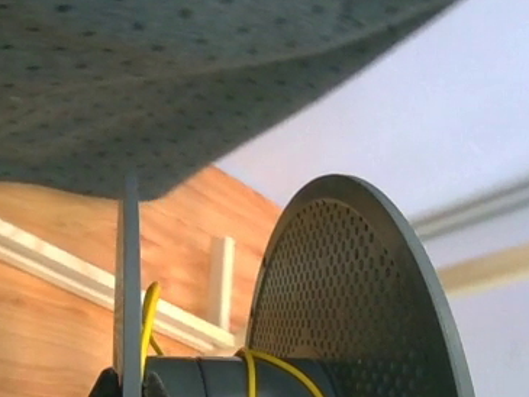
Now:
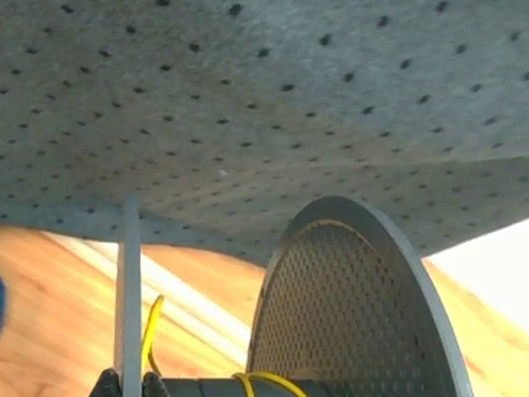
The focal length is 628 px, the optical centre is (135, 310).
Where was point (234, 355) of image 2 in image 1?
[56, 280]
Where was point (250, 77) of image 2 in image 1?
[26, 0]
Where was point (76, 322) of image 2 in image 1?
out of view
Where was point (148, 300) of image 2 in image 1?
out of view
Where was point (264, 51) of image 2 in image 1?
out of view
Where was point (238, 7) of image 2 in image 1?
out of view
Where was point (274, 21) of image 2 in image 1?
out of view
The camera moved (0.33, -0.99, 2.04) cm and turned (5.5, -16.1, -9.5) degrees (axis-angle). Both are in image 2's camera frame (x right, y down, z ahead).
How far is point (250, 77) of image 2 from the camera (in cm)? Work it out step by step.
Match in image 1: (26, 0)
Lens distortion: small
Without the rotation = (26, 0) rotated by (-5.5, 16.1, 9.5) degrees = (250, 73)
Disparity in y = 73 - 77 = -4 px, too small to triangulate
Estimated depth ≈ 22.0 cm
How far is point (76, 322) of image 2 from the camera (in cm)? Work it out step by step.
Match in image 1: out of view, so can't triangulate
Estimated depth ≈ 48.7 cm
